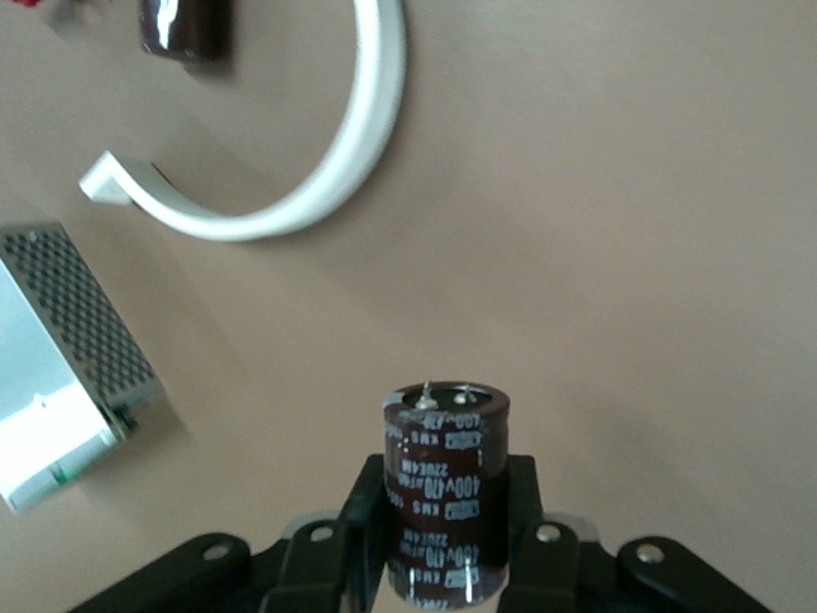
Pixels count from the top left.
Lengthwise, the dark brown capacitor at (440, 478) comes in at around 2.0 in.
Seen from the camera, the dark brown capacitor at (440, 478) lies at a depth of 5.0 in.
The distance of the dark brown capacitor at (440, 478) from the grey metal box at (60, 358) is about 9.9 in.
